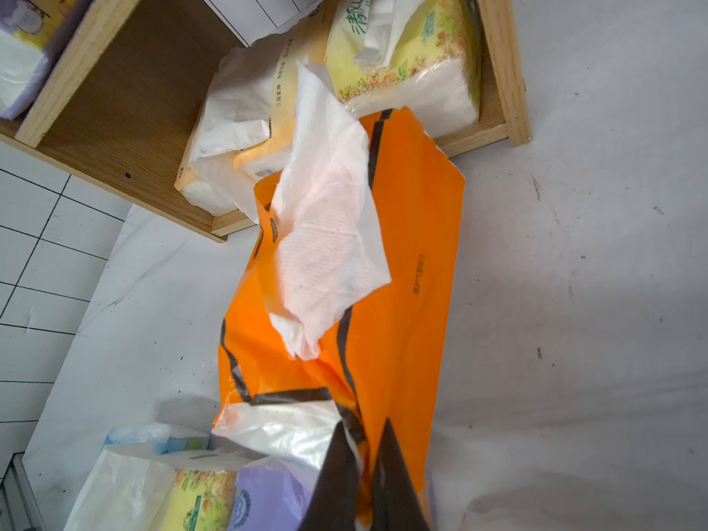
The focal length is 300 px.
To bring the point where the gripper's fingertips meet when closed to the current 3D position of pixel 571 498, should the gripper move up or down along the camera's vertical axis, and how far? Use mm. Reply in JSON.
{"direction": "down", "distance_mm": 37}

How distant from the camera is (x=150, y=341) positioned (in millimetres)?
381

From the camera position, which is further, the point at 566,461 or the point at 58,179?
the point at 58,179

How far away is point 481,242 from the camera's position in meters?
0.173

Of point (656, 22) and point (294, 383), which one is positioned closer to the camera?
point (294, 383)

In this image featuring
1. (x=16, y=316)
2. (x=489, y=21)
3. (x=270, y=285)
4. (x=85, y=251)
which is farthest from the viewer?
(x=85, y=251)

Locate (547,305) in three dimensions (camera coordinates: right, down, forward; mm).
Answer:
(96, 18, 143)

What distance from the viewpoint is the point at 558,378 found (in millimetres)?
132

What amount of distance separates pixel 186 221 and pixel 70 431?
1.178ft

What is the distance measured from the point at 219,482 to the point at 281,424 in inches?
3.28

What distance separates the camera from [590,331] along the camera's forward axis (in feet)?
0.428

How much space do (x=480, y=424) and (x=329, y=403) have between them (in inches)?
3.66

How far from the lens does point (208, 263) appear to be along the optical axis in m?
0.362

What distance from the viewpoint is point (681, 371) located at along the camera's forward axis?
0.110m

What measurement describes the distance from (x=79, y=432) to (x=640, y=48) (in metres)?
0.665

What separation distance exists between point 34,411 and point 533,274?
0.807 m

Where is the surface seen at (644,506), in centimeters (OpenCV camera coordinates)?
(10.7, 8.3, 10.5)

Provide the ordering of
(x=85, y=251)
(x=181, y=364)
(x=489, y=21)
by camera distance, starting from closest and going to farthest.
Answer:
(x=489, y=21)
(x=181, y=364)
(x=85, y=251)

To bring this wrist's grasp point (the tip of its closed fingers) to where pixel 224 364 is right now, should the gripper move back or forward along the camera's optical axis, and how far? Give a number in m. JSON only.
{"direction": "forward", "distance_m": 0.027}

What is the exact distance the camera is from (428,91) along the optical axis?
163 millimetres

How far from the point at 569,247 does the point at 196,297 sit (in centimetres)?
35.7

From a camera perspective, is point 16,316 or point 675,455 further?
point 16,316

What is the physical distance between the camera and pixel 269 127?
0.722 feet

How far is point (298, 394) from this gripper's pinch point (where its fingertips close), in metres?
0.025

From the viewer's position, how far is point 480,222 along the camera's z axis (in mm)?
178

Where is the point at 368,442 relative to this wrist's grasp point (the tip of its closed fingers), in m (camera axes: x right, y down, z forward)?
(0.000, -0.007, -0.016)

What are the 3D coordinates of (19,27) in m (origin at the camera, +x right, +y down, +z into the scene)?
(-0.170, -0.113, 0.157)
